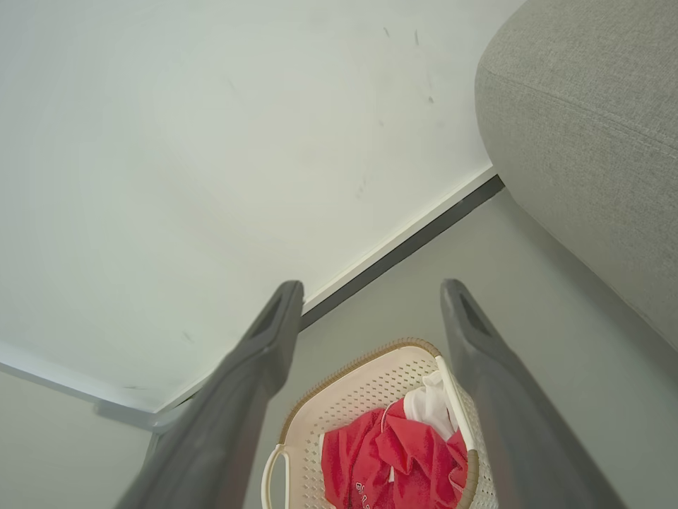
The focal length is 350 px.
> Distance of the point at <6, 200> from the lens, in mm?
656 millimeters, roughly.
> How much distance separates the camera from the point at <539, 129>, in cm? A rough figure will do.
The point at <539, 129> sits about 32 centimeters away.
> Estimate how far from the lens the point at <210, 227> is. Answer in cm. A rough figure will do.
The point at <210, 227> sits about 72 centimeters away.
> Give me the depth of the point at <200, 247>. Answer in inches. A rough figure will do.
Close to 29 inches.
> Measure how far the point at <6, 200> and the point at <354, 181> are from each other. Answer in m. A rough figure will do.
About 0.61 meters, straight-line.
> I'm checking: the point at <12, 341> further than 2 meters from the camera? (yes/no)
no
